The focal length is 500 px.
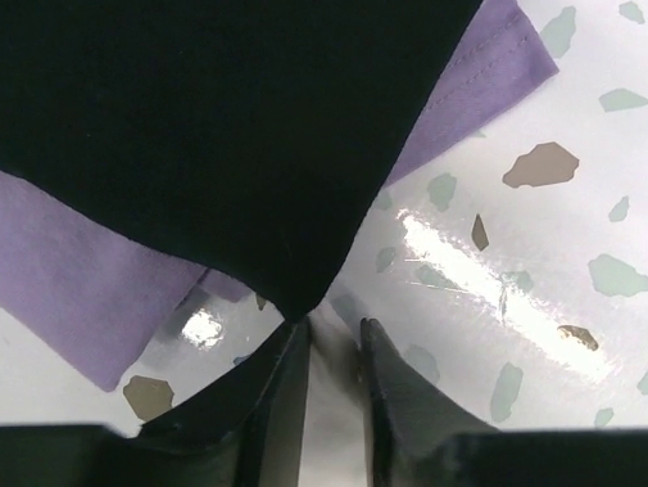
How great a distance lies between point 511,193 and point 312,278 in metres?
0.065

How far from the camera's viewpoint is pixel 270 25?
0.133m

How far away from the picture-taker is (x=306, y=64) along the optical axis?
13.4cm

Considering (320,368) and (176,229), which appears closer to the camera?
(176,229)

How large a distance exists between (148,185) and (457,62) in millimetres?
92

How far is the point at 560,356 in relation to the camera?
151 millimetres

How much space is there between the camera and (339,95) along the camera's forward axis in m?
0.136

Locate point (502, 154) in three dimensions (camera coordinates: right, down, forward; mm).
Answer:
(53, -26, 146)

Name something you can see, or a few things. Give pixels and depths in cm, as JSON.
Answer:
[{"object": "folded black t-shirt", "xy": [199, 88], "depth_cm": 13.4}]

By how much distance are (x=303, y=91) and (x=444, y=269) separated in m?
0.066

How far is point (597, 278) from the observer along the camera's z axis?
147 millimetres

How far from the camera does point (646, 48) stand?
0.458 ft

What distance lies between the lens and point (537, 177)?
0.146 meters

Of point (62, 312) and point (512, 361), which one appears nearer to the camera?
point (62, 312)

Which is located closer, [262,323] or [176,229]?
[176,229]

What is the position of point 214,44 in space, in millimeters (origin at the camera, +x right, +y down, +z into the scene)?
(-28, -52, 133)

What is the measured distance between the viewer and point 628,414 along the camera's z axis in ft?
0.495

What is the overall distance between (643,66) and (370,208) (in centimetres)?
9.1
